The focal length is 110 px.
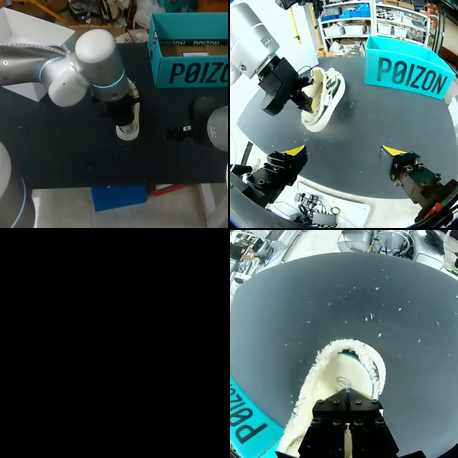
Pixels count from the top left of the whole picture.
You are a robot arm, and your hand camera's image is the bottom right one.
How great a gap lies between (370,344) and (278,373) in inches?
6.58

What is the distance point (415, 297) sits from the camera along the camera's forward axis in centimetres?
11.0

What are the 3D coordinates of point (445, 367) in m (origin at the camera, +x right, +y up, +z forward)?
(0.132, -0.028, 0.101)

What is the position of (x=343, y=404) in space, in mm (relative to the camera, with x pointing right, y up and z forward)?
(-1, -48, 80)

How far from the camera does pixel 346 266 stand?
0.134 meters

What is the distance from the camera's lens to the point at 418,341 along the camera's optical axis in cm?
11.2

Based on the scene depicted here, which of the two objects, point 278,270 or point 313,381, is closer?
point 313,381

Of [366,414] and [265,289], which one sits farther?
[265,289]

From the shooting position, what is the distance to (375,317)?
0.126m

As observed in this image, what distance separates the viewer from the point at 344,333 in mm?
138

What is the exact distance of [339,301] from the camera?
13.8 cm

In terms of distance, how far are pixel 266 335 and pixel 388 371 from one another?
221 millimetres

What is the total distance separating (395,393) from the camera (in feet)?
0.401

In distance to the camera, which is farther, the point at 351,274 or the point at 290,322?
the point at 290,322

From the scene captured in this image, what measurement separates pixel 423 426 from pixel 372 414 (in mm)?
135

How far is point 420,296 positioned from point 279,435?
0.379 metres

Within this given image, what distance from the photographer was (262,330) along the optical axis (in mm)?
187
